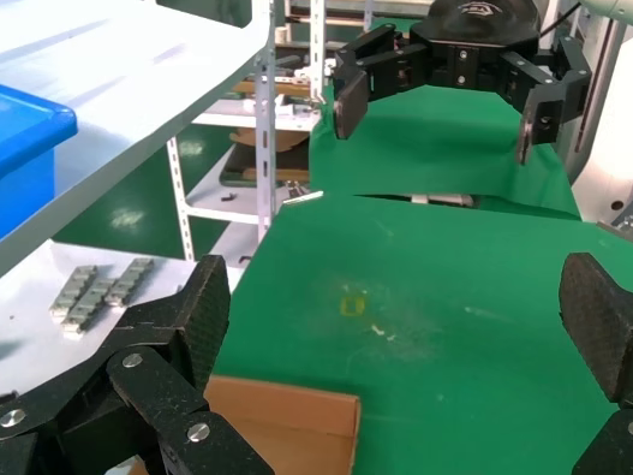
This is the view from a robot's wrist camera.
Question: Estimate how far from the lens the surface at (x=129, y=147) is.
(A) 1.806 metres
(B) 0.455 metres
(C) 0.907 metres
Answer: (B) 0.455 metres

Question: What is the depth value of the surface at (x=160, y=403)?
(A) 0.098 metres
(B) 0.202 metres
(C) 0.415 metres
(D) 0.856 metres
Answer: (A) 0.098 metres

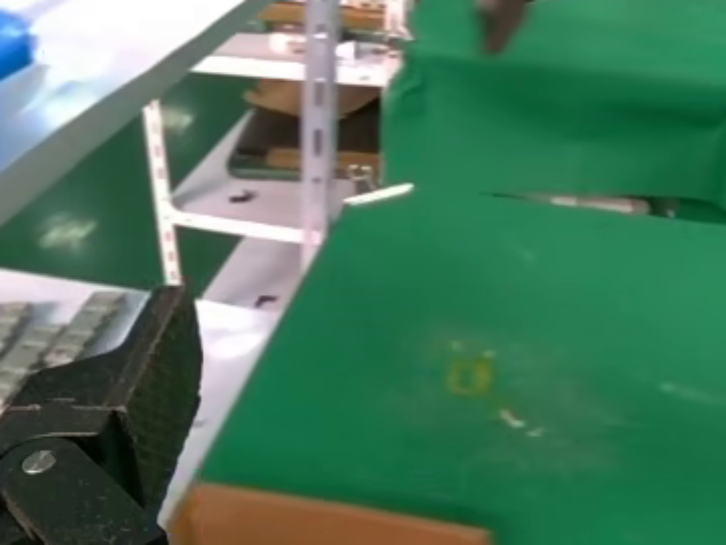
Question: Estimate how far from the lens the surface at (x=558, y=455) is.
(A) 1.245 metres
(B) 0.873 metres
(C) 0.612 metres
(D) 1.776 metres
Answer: (C) 0.612 metres

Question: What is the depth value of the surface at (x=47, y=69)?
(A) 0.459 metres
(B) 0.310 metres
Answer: (A) 0.459 metres

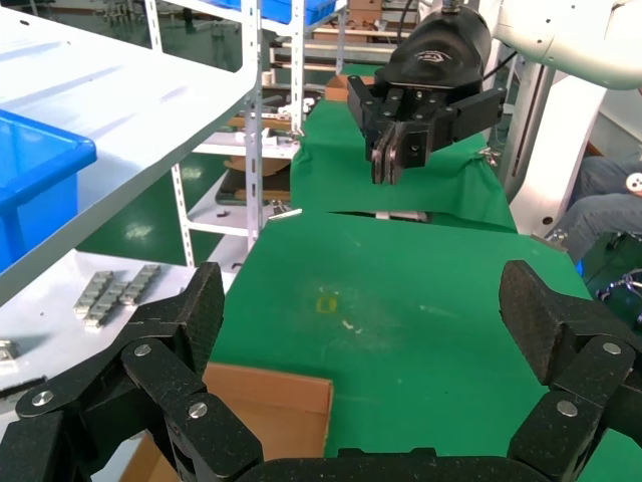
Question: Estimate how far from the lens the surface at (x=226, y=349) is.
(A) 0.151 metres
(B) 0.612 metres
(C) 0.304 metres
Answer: (B) 0.612 metres

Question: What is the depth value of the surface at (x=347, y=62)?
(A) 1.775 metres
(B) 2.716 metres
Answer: (B) 2.716 metres

